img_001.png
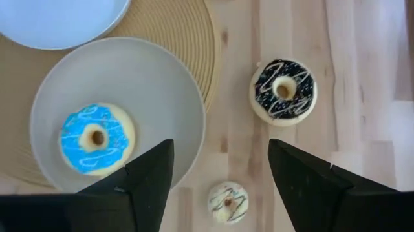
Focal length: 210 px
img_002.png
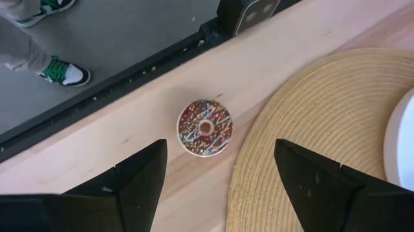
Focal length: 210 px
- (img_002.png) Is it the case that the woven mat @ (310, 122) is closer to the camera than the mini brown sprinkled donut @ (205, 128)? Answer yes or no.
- no
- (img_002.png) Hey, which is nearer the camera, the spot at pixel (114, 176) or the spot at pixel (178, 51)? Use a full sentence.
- Of the spot at pixel (114, 176) and the spot at pixel (178, 51), the lower depth value goes to the spot at pixel (114, 176).
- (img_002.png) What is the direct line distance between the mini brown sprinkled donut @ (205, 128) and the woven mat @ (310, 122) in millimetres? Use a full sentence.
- The Euclidean distance from the mini brown sprinkled donut @ (205, 128) to the woven mat @ (310, 122) measures 108 mm.
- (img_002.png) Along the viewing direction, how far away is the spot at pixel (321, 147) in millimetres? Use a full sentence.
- The spot at pixel (321, 147) lies at roughly 205 mm from the camera.
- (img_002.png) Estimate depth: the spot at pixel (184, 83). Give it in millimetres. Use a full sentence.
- The image puts the spot at pixel (184, 83) at a depth of 193 mm.
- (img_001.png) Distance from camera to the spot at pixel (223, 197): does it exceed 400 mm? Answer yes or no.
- no
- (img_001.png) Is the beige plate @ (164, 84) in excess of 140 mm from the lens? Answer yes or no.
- yes
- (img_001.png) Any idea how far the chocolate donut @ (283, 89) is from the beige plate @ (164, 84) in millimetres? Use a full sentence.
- The estimated distance from the beige plate @ (164, 84) to the chocolate donut @ (283, 89) is 149 mm.
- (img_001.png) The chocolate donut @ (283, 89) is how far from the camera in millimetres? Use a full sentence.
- Seen from the camera, the chocolate donut @ (283, 89) lies at a depth of 262 mm.
